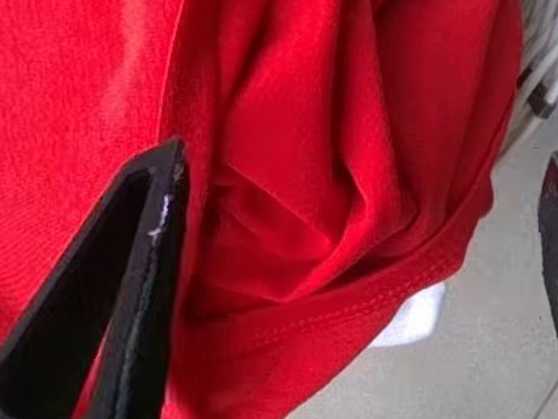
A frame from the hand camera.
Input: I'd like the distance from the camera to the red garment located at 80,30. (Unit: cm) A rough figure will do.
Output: 18
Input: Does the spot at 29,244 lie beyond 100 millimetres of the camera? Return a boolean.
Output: True
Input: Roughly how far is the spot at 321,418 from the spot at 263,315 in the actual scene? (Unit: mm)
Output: 602
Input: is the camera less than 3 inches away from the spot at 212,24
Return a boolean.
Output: False
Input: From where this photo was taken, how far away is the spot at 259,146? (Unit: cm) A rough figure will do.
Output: 19
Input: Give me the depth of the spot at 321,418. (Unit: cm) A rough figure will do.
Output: 81
